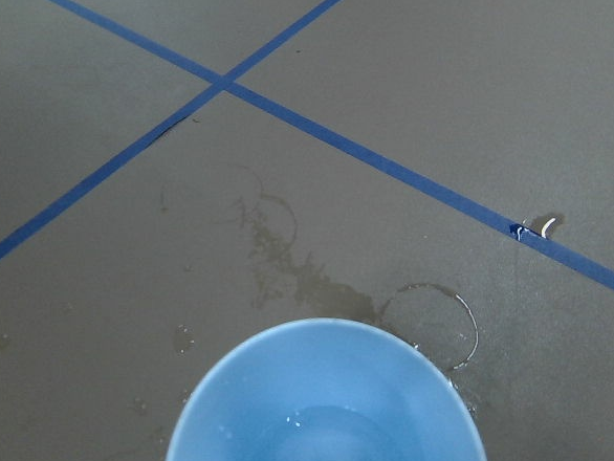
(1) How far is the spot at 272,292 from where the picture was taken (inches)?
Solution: I'd say 9.4 inches.
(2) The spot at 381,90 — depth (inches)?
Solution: About 12.6 inches from the camera.
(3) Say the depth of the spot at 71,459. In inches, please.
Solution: It's roughly 7.8 inches from the lens.
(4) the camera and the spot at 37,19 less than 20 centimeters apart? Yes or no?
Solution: No.
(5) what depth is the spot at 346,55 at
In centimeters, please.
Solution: I'd say 34.4 centimeters.
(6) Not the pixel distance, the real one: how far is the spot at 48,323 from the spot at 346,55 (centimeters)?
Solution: My estimate is 25.4 centimeters.
